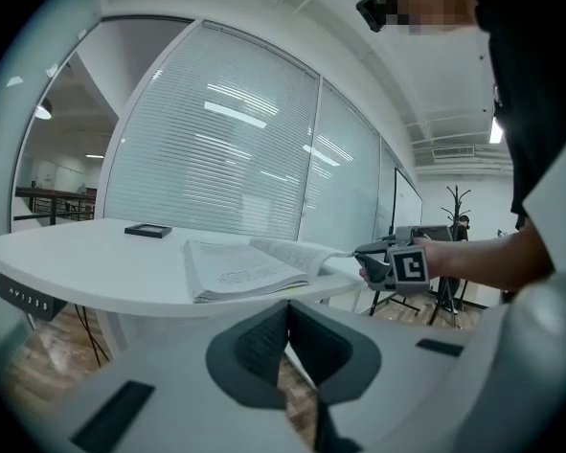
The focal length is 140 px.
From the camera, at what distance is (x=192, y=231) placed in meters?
0.572

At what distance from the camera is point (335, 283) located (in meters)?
0.253

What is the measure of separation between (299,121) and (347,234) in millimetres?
996

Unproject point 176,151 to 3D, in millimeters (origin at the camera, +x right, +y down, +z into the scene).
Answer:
(-505, -356, 557)

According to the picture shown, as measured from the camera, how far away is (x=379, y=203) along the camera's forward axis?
153.8 cm

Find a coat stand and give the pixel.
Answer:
(454, 198)

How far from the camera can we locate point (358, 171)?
1.260 meters

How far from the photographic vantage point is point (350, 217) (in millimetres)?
1245

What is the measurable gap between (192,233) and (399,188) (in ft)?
5.441

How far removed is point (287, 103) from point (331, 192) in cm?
72.3

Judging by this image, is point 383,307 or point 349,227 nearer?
point 349,227

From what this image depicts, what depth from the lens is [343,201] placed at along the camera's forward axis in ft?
3.833

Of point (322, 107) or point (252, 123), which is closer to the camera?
point (252, 123)

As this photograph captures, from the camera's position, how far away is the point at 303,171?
3.042 ft

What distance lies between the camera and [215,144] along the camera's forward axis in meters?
0.642

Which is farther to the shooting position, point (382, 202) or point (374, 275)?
point (382, 202)

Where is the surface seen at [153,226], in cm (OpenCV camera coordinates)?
(-46.5, -0.1, 42.2)

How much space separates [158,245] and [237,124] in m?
0.731
